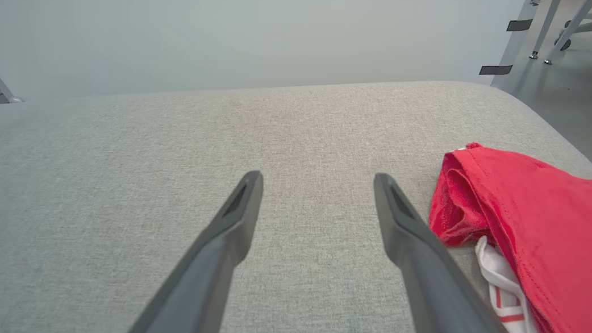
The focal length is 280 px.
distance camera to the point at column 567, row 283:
5.8 in
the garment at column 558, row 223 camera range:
7.0 in
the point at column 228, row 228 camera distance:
3.3 in
